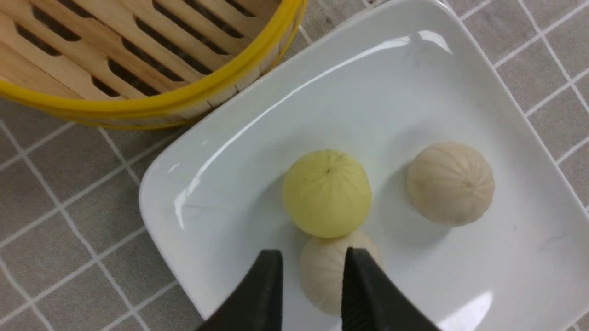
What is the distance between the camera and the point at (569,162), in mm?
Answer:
Around 296 millimetres.
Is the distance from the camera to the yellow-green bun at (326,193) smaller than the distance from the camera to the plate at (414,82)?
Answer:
Yes.
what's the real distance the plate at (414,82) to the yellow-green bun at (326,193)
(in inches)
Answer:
Around 4.2 inches.
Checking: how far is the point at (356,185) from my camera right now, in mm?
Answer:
Around 233 millimetres.
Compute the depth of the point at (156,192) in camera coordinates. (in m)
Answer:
Around 0.242 metres.
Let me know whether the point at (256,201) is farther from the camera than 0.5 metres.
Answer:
No.
